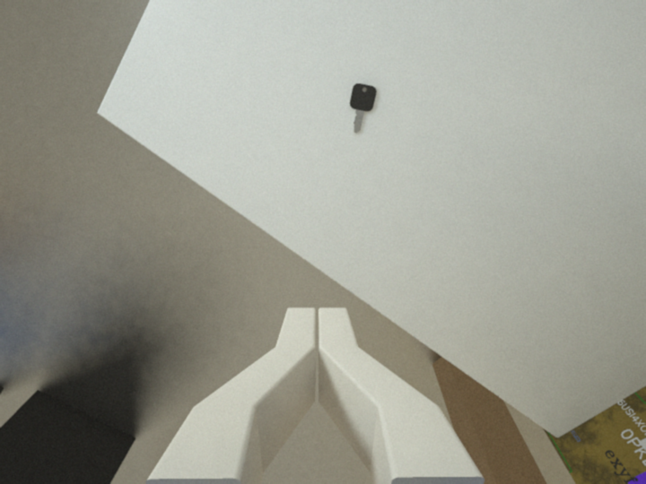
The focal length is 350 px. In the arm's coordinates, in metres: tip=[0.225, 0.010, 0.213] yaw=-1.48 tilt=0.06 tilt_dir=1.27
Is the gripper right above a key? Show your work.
Key: at (362, 102)
Where the gripper would land: (330, 169)
Error right in the picture ≈ 0.028 m
Error up in the picture ≈ 0.063 m
Picture right, in the arm's axes = (cos(yaw), sin(yaw)) = (cos(-1.48), sin(-1.48)) = (0.091, -0.996)
Picture up, in the arm's axes = (-sin(yaw), cos(yaw)) = (0.996, 0.091)
Move = error right · picture right + error up · picture up = 0.028 · (0.091, -0.996) + 0.063 · (0.996, 0.091) = (0.065, -0.022) m
Target = tip + move = (0.225, 0.010) + (0.065, -0.022) = (0.290, -0.012) m
Length of the move = √(0.065² + (-0.022)²) = 0.069 m
Lined up (within 0.02 m)? 0.069 ≥ 0.02, so no
